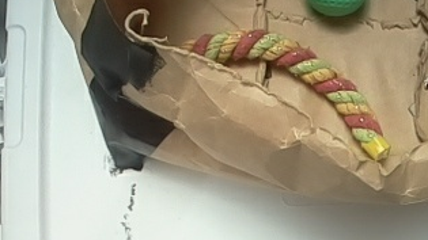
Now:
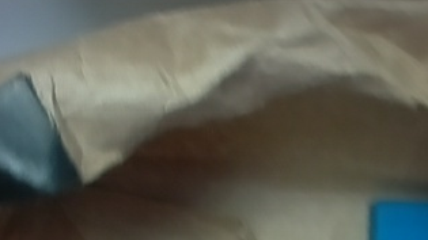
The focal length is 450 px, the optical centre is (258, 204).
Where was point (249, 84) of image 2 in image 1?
out of view
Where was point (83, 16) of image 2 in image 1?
out of view
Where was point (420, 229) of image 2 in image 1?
out of view
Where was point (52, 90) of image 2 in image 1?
out of view
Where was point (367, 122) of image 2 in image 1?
out of view
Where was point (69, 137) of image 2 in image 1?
out of view
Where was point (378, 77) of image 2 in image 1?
out of view
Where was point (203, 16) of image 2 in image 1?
out of view
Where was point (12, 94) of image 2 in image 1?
out of view
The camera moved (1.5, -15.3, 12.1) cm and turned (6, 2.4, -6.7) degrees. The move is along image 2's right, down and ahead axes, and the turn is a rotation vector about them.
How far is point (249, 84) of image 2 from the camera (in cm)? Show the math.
Match in image 1: out of view, so can't triangulate
Estimated depth: about 9.8 cm
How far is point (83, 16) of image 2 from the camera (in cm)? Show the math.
Match in image 1: out of view, so can't triangulate
Estimated depth: about 16.3 cm
